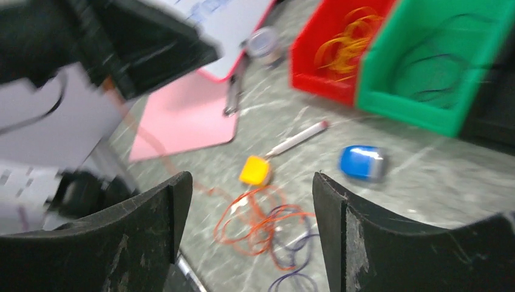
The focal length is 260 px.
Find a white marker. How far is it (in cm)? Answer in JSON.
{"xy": [320, 126], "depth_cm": 40.1}
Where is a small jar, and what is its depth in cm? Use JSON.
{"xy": [263, 48], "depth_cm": 48.1}
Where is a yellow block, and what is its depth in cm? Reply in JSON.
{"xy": [254, 176], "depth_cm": 41.0}
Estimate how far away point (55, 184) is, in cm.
43.1
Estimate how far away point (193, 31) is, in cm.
20.3
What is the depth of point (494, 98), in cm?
30.7
